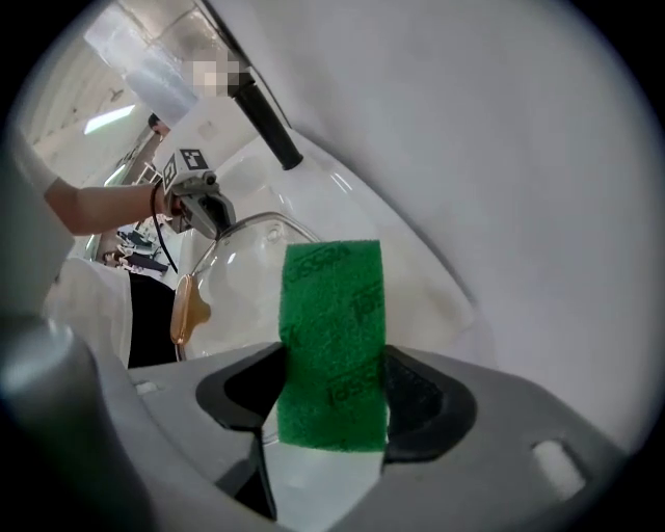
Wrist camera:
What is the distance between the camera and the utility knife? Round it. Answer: I don't see a utility knife.
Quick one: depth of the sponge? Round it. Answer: approximately 10 centimeters
